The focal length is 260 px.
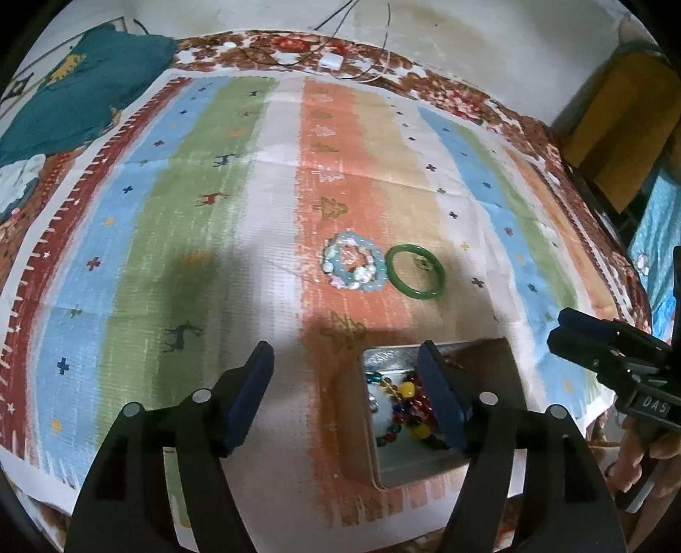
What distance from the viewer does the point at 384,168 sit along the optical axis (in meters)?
0.39

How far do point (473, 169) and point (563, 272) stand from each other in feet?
0.99

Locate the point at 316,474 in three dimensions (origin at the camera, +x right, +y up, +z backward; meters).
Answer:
(-0.022, -0.148, -0.159)

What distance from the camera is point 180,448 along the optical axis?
0.05 meters

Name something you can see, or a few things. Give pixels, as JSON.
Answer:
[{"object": "pastel bead bracelet", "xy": [355, 266]}]

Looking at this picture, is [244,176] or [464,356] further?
[244,176]

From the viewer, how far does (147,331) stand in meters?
0.17

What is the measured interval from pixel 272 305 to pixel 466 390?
0.18 m

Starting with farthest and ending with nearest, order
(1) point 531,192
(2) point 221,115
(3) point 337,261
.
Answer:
1. (1) point 531,192
2. (2) point 221,115
3. (3) point 337,261

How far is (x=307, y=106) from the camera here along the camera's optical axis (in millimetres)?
437

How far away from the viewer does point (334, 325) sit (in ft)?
0.76

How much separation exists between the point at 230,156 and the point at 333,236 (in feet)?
0.63

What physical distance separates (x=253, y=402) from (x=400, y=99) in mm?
788

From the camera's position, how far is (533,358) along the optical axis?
0.27 meters

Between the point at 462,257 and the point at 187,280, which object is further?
the point at 462,257

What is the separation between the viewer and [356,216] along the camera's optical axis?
1.021 ft

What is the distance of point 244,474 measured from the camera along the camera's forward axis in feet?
0.47

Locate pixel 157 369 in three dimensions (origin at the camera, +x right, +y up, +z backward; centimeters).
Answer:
(-15.1, -7.1, -16.2)
